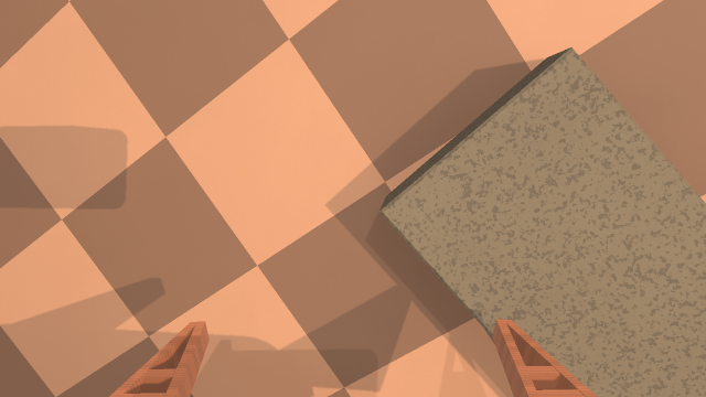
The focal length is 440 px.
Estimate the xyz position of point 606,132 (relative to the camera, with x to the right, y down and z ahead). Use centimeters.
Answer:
(5.9, -1.5, 10.4)

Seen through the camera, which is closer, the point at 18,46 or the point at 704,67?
the point at 704,67

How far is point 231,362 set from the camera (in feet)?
0.523

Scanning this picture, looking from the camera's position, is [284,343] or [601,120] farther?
[284,343]

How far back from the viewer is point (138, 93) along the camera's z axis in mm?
145

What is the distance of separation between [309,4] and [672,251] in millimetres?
116

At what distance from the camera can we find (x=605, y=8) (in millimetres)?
119

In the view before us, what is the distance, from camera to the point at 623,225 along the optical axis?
0.352ft

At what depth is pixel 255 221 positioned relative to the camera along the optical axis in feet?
0.483

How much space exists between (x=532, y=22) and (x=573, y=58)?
27 mm

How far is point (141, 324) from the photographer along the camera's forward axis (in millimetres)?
162

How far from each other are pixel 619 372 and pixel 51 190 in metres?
0.187

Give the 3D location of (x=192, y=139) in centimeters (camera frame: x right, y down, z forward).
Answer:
(-5.2, -1.9, 14.5)

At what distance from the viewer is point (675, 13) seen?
4.61 inches

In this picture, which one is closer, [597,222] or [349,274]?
[597,222]

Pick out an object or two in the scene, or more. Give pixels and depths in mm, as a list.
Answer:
- box (568, 233): 110 mm

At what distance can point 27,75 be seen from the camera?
15.0cm

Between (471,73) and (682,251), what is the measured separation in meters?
0.070
